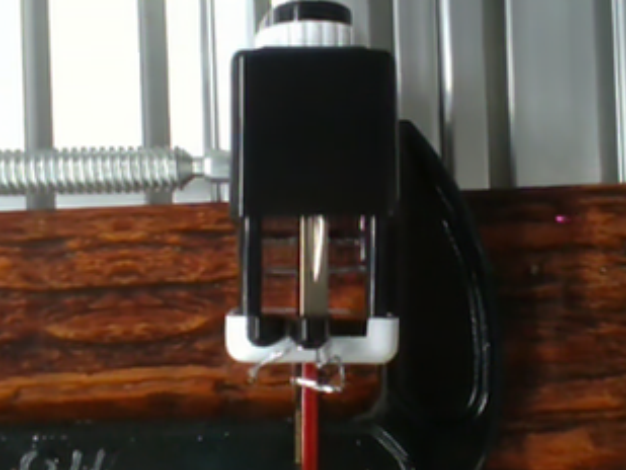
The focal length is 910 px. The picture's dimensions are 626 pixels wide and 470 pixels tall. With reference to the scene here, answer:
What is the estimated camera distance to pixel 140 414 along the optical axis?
0.31m

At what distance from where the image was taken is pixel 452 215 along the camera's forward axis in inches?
11.72

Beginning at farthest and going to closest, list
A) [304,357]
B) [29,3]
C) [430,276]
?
[29,3] > [430,276] > [304,357]

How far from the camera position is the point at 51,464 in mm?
297

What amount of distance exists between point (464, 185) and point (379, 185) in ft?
0.30

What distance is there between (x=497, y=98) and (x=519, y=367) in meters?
0.10

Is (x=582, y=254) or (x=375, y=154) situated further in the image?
(x=582, y=254)

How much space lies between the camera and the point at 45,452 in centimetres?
29.8

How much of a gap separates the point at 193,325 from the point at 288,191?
0.10 meters

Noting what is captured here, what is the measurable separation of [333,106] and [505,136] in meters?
0.10

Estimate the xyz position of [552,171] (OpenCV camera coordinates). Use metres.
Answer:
(0.084, -0.023, 0.322)

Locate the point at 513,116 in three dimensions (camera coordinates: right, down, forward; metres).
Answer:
(0.071, -0.042, 0.323)

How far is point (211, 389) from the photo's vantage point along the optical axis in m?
0.31

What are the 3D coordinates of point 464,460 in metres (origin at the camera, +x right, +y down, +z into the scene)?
(0.050, 0.074, 0.300)

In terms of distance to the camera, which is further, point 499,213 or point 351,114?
point 499,213

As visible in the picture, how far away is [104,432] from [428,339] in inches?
4.33

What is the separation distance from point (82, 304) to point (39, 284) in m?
0.02

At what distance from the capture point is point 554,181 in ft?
1.06

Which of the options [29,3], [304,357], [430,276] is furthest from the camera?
[29,3]

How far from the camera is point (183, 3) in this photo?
32.2cm

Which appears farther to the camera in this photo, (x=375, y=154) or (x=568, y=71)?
(x=568, y=71)

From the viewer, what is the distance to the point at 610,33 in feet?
1.07

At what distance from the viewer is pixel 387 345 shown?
0.23m
